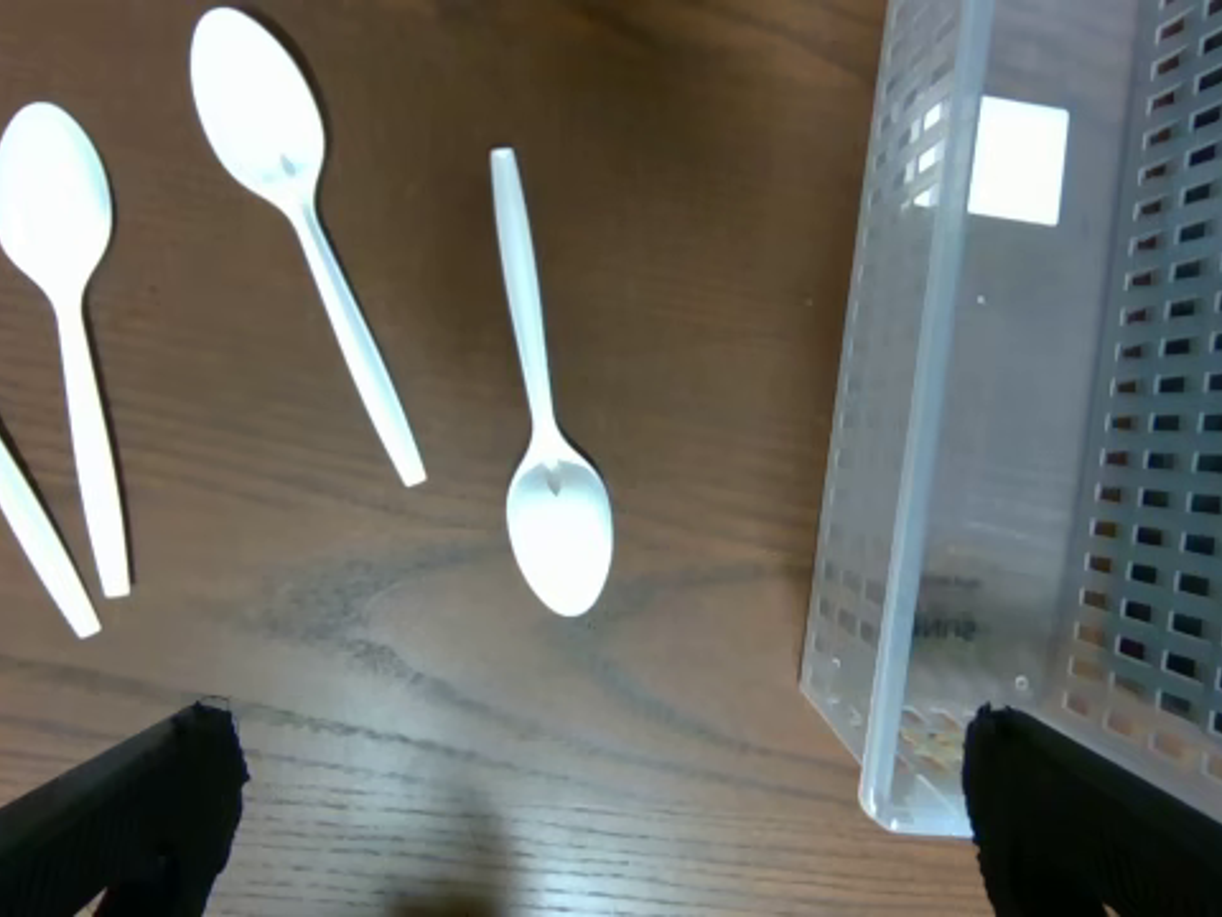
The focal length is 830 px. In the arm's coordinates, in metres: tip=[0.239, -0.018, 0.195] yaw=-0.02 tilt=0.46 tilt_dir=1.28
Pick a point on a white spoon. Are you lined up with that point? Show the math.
White spoon: at (47, 187)
Spot straight below the gripper: (516, 546)
Gap right in the image ≈ -0.157 m
Gap up in the image ≈ 0.121 m
Image right, in the arm's axes = (cos(yaw), sin(yaw)) = (cos(-0.02), sin(-0.02)) = (1.000, -0.020)
Image up, in the arm's axes = (-sin(yaw), cos(yaw)) = (0.020, 1.000)
Move = gap right × image right + gap up × image up = -0.157 × (1.000, -0.020) + 0.121 × (0.020, 1.000) = (-0.155, 0.124) m
Target = tip + move = (0.239, -0.018) + (-0.155, 0.124) = (0.084, 0.106) m
Length of the move = √((-0.155)² + 0.124²) = 0.198 m
Lined up (within 0.02 m)? 0.198 ≥ 0.02, so no
